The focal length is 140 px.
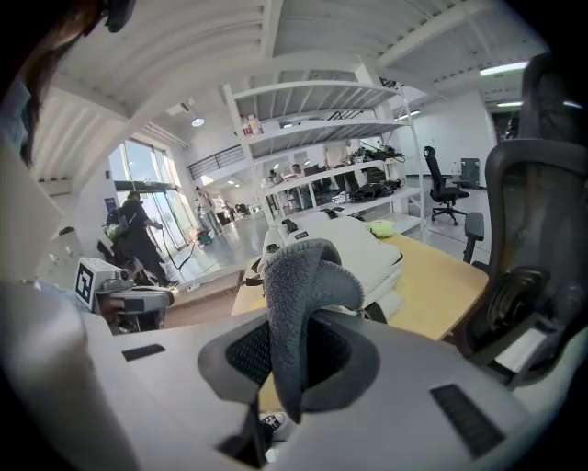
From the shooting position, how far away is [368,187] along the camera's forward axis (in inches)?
54.99

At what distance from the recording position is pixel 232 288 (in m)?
1.51

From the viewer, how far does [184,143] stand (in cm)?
456.2

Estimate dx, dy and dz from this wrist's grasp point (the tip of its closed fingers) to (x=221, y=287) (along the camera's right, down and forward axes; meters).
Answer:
(-0.862, 0.539, 1.436)

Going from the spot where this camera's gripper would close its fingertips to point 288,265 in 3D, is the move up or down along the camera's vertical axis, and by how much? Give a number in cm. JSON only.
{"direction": "up", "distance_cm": 3.7}

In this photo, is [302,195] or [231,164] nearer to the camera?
[302,195]

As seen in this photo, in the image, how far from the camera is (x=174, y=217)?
4.28m

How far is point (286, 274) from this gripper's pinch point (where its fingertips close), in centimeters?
4.2

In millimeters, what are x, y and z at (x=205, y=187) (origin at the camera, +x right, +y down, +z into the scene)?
(-3985, -2359, 5497)

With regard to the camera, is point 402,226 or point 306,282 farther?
point 402,226

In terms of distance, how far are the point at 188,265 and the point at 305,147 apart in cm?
294.8

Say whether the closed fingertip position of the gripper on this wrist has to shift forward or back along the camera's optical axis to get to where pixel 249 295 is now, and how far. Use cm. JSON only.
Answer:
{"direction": "forward", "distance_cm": 31.2}

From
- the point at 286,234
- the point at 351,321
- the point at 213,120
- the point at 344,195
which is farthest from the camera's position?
the point at 213,120

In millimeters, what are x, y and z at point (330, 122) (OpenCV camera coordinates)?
(322, -1003, 972)

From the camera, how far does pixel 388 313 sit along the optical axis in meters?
0.19

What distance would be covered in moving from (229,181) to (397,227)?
6.20 metres

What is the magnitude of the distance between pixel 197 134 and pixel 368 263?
7.75 metres

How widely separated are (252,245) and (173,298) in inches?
87.89

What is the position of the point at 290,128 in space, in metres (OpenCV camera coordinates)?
(-0.017, -0.881, 0.934)

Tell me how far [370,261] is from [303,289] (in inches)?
9.76

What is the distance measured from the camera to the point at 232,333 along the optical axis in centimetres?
6.2

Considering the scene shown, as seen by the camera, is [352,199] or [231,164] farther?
[231,164]

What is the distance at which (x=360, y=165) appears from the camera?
1154 mm

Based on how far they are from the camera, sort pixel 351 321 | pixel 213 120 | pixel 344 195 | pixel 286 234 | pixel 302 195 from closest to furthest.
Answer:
pixel 351 321 → pixel 286 234 → pixel 344 195 → pixel 302 195 → pixel 213 120

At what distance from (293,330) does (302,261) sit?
4.1cm

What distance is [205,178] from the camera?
5.49 m

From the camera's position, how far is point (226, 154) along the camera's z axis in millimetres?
5325
